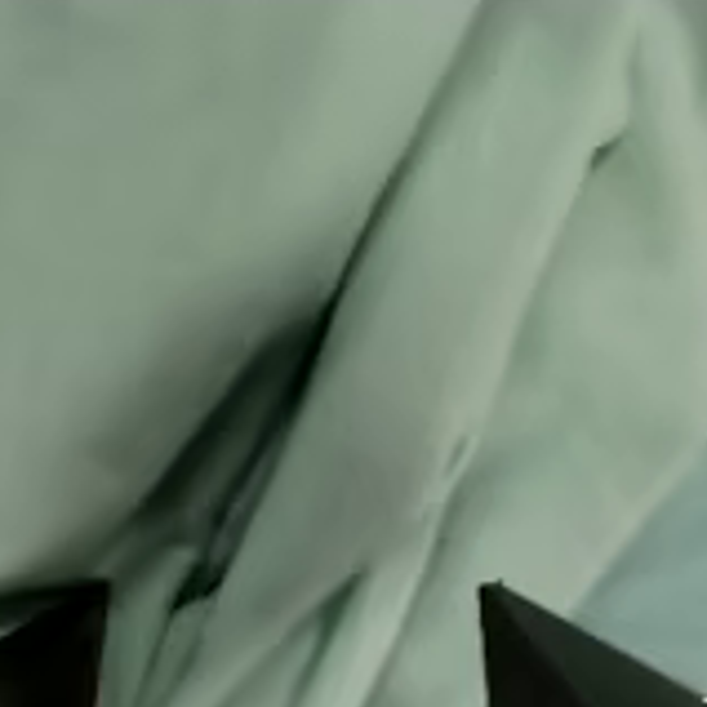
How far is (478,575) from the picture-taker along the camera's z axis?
257 mm

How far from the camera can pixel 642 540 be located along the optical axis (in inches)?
10.81

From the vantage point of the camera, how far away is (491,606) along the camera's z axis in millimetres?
187

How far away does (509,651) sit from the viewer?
17.5cm

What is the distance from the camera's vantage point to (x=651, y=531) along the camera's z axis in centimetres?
27.5

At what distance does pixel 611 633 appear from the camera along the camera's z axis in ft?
0.91
